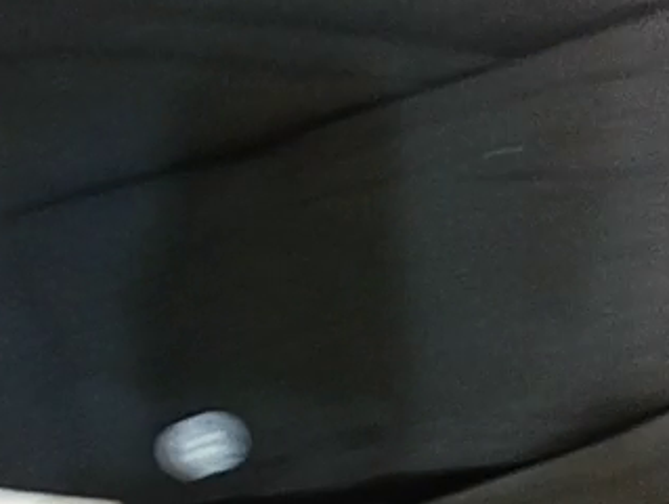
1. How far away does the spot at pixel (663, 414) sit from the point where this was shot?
Its depth is about 13.5 centimetres.
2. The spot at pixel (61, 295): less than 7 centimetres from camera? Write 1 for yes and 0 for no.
0
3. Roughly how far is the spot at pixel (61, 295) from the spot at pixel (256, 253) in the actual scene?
Looks like 3.9 centimetres.
